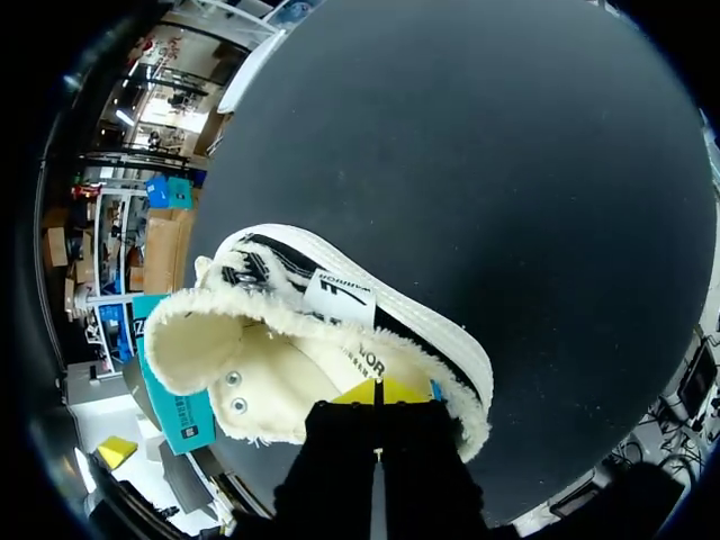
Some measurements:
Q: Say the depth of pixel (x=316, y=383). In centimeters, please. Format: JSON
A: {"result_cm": 12.4}
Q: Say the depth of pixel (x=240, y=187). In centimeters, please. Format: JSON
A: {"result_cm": 26.4}
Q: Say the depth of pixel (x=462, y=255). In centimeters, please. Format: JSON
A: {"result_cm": 13.2}
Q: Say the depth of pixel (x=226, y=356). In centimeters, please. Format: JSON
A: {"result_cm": 11.2}
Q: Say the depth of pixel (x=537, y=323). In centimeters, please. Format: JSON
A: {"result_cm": 11.0}
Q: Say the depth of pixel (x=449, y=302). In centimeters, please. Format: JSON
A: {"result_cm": 13.7}
